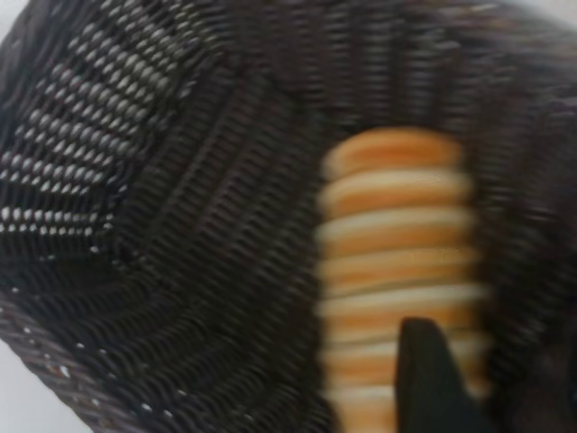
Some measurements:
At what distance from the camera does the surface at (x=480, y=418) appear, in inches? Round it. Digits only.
3
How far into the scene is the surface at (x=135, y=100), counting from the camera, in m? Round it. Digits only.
0.30
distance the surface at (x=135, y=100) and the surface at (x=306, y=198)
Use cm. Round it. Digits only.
11
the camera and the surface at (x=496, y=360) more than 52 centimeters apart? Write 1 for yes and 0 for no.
0
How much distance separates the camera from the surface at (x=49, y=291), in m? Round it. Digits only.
0.25
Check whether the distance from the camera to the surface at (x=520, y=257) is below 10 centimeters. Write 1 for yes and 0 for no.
0
